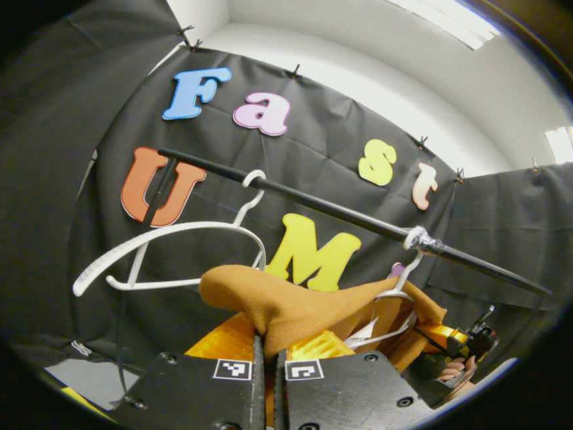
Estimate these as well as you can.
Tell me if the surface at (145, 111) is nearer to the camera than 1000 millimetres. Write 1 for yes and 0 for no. 1
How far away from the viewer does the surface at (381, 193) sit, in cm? 81.1 centimetres.
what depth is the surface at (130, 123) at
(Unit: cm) 56.3 centimetres.
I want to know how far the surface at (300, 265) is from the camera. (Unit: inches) 28.5 inches.
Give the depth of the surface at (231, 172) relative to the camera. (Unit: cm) 27.6 centimetres.
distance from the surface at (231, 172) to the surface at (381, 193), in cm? 70.9 centimetres.
